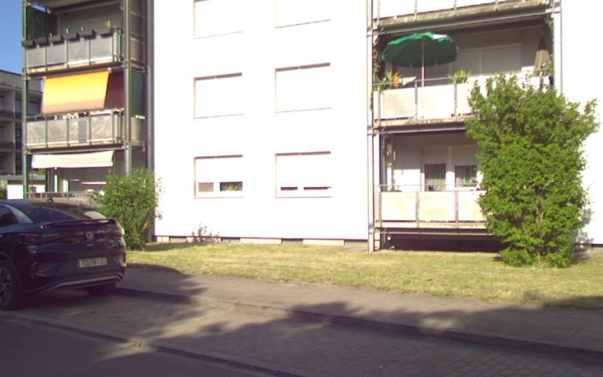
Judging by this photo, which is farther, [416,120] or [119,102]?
[119,102]

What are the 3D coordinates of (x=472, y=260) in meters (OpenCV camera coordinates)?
(4.05, 1.66, 15.35)

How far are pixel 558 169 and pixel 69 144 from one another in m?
16.5

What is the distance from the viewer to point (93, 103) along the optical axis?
2205 centimetres

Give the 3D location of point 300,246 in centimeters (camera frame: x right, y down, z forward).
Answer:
(-4, 184, 2088)

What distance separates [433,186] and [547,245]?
14.6 feet

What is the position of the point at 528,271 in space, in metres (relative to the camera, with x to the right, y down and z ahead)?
(4.11, 1.47, 11.78)

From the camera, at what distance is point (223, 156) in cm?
2190

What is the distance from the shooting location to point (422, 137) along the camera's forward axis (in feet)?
63.6

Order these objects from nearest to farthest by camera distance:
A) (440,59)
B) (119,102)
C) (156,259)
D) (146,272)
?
1. (146,272)
2. (156,259)
3. (440,59)
4. (119,102)

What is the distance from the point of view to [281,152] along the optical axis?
20980 mm

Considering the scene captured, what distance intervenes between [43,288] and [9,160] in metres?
54.5

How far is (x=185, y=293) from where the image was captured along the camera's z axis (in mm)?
9783

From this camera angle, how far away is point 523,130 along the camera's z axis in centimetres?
1320

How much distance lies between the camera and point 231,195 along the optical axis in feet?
72.1

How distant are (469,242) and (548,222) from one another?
21.5 feet

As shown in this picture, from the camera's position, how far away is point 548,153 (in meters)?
12.6

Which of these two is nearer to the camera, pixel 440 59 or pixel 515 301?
pixel 515 301

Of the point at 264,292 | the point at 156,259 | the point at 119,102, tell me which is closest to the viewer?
the point at 264,292

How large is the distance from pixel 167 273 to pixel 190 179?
10.4 m

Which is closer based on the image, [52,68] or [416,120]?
[416,120]

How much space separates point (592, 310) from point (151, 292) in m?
6.22

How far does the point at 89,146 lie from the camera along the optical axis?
2208cm
